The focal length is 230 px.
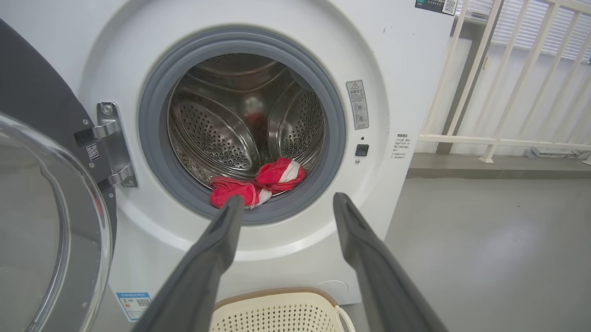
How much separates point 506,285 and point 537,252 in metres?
0.269

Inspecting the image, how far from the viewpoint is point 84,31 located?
250 mm

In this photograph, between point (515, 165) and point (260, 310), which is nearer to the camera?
point (260, 310)

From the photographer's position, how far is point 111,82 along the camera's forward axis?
0.289 meters

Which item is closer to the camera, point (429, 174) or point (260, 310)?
point (260, 310)

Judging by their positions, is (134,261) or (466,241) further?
(466,241)

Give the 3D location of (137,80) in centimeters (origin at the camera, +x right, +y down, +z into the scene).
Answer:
(-21.4, -10.8, 29.5)

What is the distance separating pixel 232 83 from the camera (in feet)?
2.087

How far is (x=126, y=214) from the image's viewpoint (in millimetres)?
363

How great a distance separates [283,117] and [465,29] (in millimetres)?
1158

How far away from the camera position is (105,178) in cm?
29.5

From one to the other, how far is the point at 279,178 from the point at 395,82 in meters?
0.277

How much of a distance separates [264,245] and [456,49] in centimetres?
139.7

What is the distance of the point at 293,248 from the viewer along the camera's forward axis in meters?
0.456

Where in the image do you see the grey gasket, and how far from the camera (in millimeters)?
(271, 212), 427 millimeters

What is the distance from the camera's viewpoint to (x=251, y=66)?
0.584m

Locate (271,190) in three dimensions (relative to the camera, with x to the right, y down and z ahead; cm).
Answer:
(-5.1, 7.0, 49.1)

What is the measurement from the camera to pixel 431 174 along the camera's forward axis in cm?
129.1
